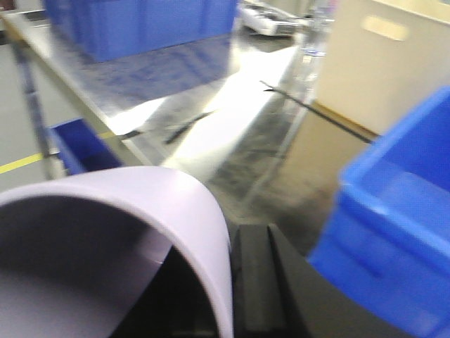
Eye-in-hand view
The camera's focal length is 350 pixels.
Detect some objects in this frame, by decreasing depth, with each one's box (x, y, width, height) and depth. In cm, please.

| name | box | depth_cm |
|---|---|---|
| blue plastic bin | [50, 119, 72, 56] | 120.6 |
| blue plastic bin | [44, 0, 194, 61] | 73.1 |
| blue plastic bin | [309, 87, 141, 251] | 30.3 |

